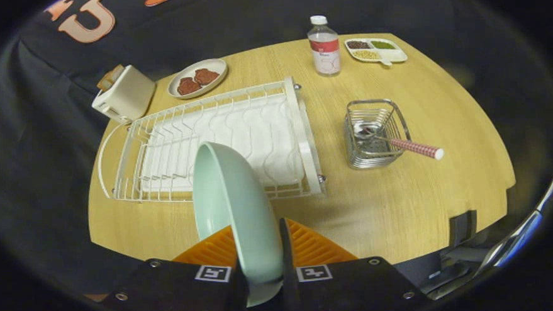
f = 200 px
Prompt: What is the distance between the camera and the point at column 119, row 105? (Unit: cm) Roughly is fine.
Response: 40

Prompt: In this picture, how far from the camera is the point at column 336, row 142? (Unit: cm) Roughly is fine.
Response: 34

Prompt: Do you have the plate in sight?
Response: yep

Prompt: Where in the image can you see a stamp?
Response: stamp not visible

